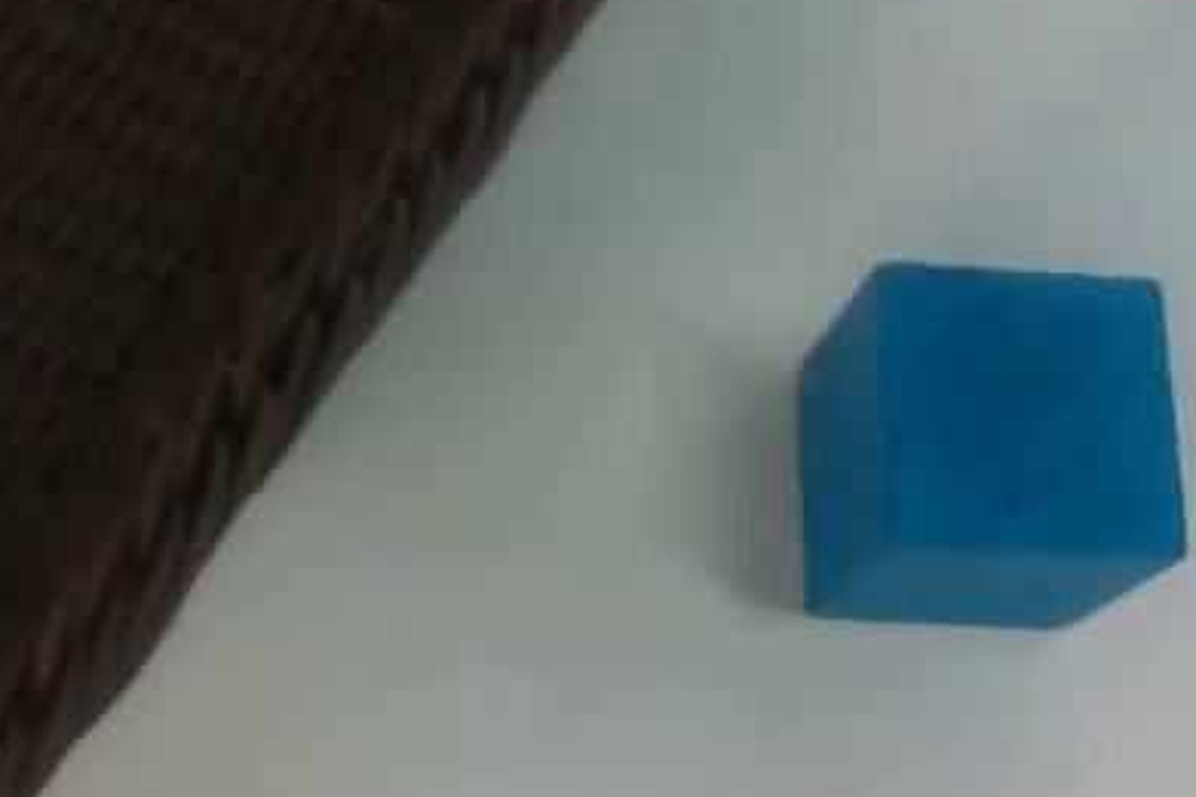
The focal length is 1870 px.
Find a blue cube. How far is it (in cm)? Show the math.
Location: (995, 446)
Opposite edges: (798, 444), (1176, 444)
Span in the image = 1176 - 798 = 378 px
True span ≈ 6.6 cm
Depth = focal length × true span / span in the image = 1870 × 6.6 / 378 = 32.7 cm
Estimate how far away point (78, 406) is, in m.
0.319
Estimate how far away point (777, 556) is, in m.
0.340
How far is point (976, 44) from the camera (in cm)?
38.2
